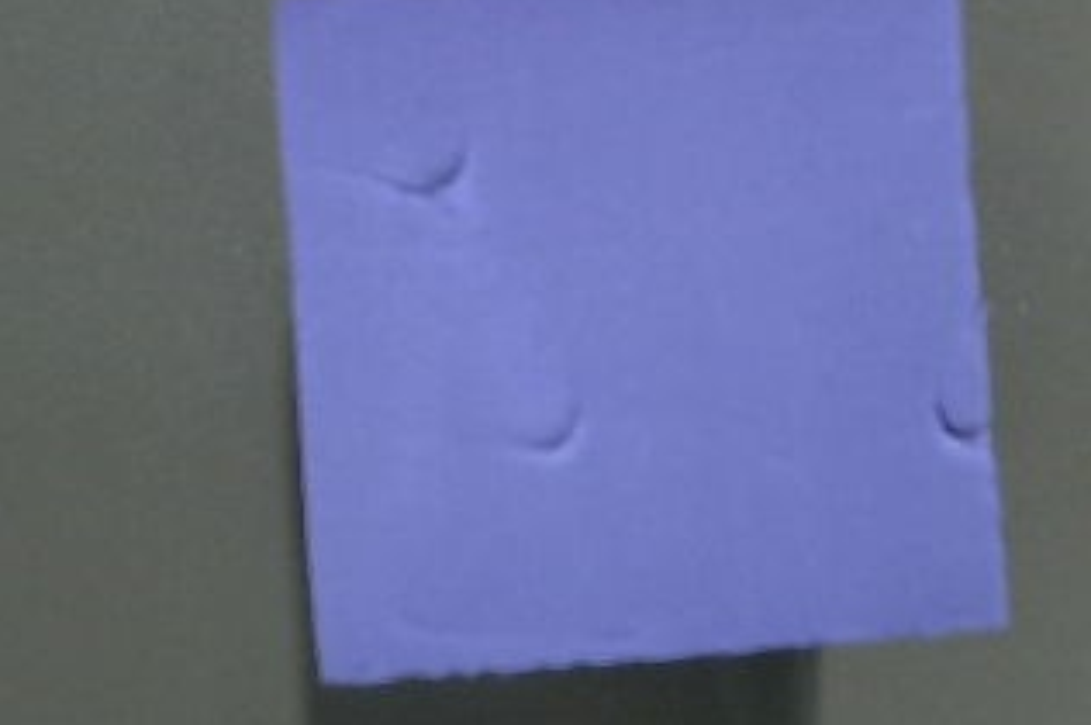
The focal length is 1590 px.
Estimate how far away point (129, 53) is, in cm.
19.2
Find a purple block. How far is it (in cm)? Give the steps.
Pixel: (640, 281)
Opposite edges: (299, 339), (977, 288)
Apparent size = sqrt((977 - 299)^2 + (339 - 288)^2) = 680 px
Physical size: about 5.8 cm
Depth = focal length * physical size / apparent size = 1590 * 5.8 / 680 = 13.6 cm
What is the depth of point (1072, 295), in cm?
20.0
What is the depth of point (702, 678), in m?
0.20
